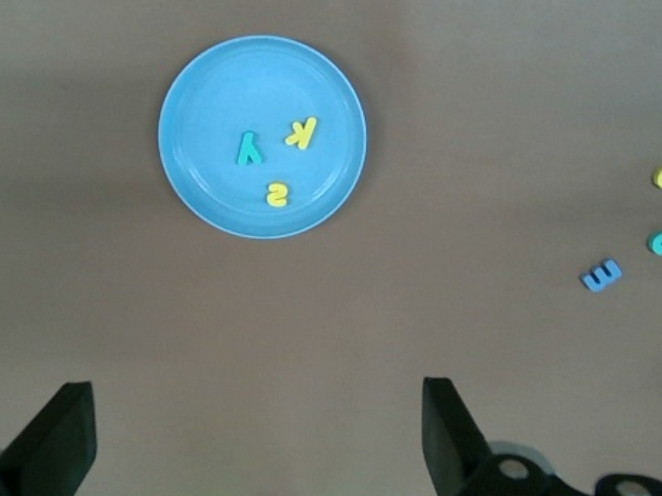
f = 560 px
Q: If the hand keeps moving straight where it points, how far until the fingertips are level with the blue plate seen at (209,105), in cm? Roughly is fine. Format: JSON
A: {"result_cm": 38}
Q: What move in the plane normal to the approach direction makes the tool tip face the blue plate seen at (209,105) head-on, in cm? Roughly is fine. Format: JSON Count left and down as positive.
A: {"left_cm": 7, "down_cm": -10}
